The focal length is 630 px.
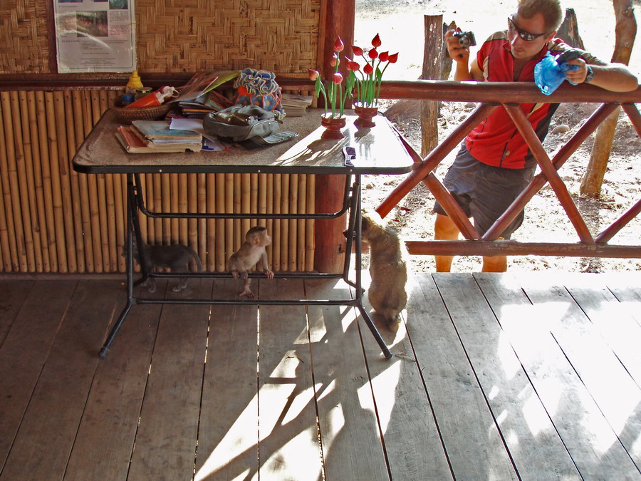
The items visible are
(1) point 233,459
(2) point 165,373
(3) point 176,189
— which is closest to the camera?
(1) point 233,459

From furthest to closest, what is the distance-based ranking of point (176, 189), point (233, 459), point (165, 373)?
point (176, 189)
point (165, 373)
point (233, 459)

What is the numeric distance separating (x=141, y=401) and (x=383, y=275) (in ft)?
4.30

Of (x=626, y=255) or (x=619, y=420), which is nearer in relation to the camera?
(x=619, y=420)

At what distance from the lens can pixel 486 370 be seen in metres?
2.99

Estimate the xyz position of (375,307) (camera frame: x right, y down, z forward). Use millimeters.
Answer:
(291, 353, 3307)

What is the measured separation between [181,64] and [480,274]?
2.11 metres

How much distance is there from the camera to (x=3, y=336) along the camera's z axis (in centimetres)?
307

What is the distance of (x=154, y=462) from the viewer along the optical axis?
93.9 inches

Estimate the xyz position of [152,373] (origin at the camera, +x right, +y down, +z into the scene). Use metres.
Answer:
(-0.77, 0.61, 2.86)

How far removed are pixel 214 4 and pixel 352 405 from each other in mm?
2085

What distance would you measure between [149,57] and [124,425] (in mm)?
1848

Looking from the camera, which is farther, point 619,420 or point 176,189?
point 176,189

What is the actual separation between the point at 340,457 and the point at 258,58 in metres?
2.04

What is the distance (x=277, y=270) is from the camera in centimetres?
381

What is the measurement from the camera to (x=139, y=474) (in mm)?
2330

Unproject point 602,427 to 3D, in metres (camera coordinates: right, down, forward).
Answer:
(1.20, 0.80, 2.67)

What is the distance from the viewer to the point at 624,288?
375 centimetres

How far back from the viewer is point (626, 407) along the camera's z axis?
2799 mm

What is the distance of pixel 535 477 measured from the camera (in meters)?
2.40

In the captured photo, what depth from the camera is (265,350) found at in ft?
10.0

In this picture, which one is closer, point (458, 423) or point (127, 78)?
point (458, 423)

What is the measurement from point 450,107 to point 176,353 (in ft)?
20.3
